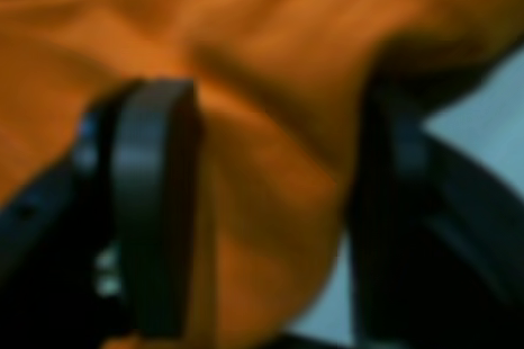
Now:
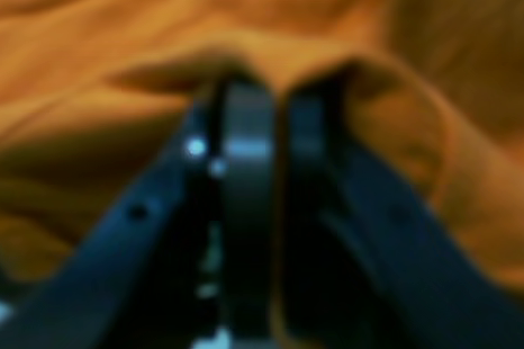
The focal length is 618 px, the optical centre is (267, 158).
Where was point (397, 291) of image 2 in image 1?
on the gripper
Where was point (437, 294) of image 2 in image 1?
on the gripper
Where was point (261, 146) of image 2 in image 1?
moved
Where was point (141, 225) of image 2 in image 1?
on the gripper
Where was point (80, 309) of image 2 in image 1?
on the gripper
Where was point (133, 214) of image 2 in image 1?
on the gripper
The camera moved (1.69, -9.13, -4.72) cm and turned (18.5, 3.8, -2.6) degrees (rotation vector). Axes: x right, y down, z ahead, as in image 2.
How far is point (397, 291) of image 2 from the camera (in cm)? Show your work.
Same point in image 1: it moves with the camera, so can't triangulate
Depth ≈ 6.7 cm
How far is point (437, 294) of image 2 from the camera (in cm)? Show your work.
Same point in image 1: it moves with the camera, so can't triangulate
Depth ≈ 6.7 cm
